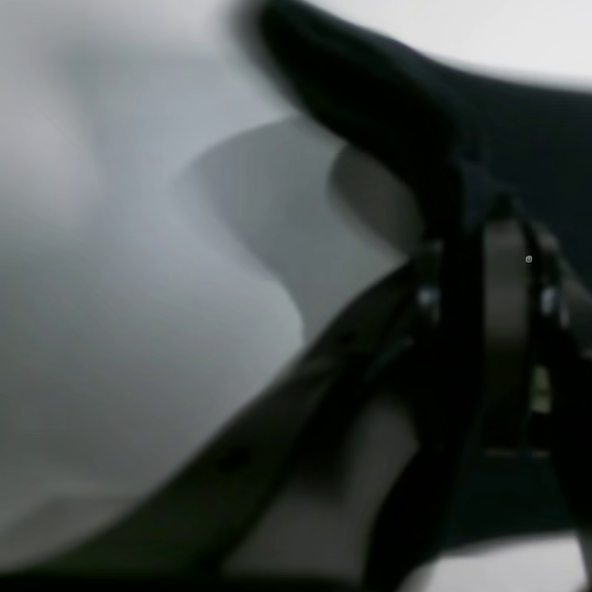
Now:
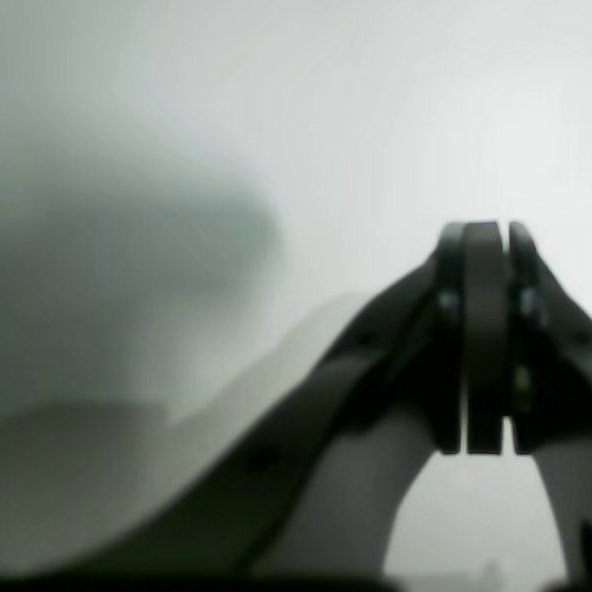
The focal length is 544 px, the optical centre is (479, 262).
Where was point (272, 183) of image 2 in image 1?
[204, 331]
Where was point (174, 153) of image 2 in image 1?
[110, 315]
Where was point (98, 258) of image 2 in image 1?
[44, 423]
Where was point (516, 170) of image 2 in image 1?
hidden
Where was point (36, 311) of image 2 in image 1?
out of view
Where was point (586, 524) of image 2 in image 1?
on the gripper
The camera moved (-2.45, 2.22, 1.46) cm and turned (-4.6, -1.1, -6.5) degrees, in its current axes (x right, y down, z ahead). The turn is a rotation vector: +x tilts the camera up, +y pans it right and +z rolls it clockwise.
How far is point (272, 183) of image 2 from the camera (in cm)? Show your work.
In image 1: (204, 331)
Lens distortion: small
Corrected for the turn = (204, 331) rotated by (4.6, 1.1, 6.5) degrees = (215, 256)
Shift in y = 256 - 183 = 73 px
Pixels from centre = 256 - 262 = -6 px
Depth = (focal length * move down - pixels from centre * move ahead) / shift = (544 * 2.22 - (-6) * 1.46) / 73 = (1207.68 - (-8.76)) / 73 = 1216.44 / 73 = 16.7 cm
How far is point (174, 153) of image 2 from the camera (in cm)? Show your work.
In image 1: (110, 315)
Lens distortion: small
Corrected for the turn = (110, 315) rotated by (4.6, 1.1, 6.5) degrees = (124, 230)
Shift in y = 230 - 153 = 77 px
Pixels from centre = 230 - 262 = -32 px
Depth = (focal length * move down - pixels from centre * move ahead) / shift = (544 * 2.22 - (-32) * 1.46) / 77 = (1207.68 - (-46.72)) / 77 = 1254.4 / 77 = 16.3 cm
